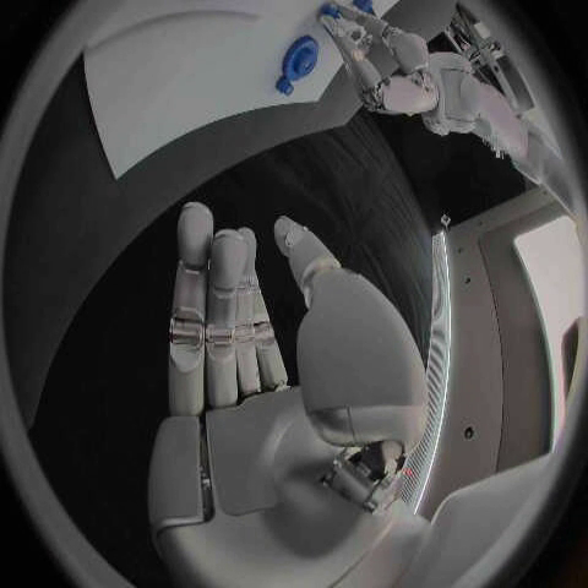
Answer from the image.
**Which of the two, the point at [161, 161] or the point at [214, 152], is further from the camera? Use a full sentence.**
When the point at [161, 161] and the point at [214, 152] are compared by camera distance, the farther is the point at [214, 152].

**closest to cam between the point at [183, 158] and the point at [212, 151]? Use a full sentence.**
Comparing how far the point at [183, 158] and the point at [212, 151] are from the camera, the nearer is the point at [183, 158].

**Distance from the point at [161, 161] to the point at [214, 152], in centimeters? Use a full sentence.**
Measured in 3D, the distance from the point at [214, 152] to the point at [161, 161] is 10.0 cm.

**How far does the point at [212, 151] sit from the point at [183, 158], in centimeters? Use a full sentence.**
The estimated distance from the point at [212, 151] to the point at [183, 158] is 5.5 cm.

